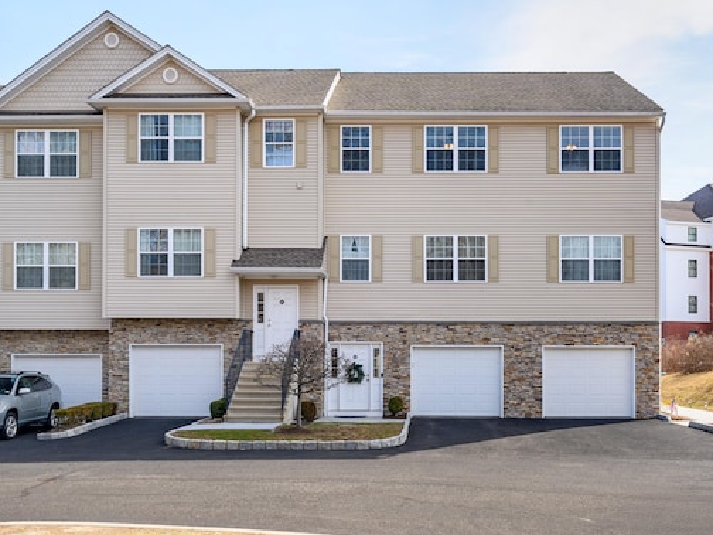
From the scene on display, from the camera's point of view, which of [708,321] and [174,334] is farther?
[708,321]

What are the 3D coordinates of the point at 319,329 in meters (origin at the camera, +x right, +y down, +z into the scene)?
(-1.03, 1.70, 21.81)

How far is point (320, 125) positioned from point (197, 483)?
12024 mm

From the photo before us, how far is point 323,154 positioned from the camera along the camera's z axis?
22.0 meters

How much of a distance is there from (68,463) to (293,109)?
11031 mm

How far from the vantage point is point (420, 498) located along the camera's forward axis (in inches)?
440

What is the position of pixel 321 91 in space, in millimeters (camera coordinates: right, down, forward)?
(-988, -5044, 22602)

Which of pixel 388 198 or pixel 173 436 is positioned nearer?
pixel 173 436

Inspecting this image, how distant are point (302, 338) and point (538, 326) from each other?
258 inches

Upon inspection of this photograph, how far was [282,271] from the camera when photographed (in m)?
20.7

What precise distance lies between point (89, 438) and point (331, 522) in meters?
10.1

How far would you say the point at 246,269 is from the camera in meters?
20.7

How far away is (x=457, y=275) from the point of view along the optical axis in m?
21.9

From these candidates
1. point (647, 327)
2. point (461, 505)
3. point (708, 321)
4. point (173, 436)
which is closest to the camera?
point (461, 505)

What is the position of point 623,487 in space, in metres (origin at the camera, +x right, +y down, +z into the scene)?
(4.17, 3.44, 12.20)

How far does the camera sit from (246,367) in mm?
21149

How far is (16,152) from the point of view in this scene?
22414mm

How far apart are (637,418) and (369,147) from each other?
1047 cm

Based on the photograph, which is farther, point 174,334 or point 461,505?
point 174,334

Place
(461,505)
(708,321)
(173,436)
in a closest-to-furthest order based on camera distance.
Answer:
(461,505)
(173,436)
(708,321)

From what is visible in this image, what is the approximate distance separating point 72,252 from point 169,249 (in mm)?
3103

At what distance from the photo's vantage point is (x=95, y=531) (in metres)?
9.10

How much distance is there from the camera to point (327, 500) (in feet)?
36.2
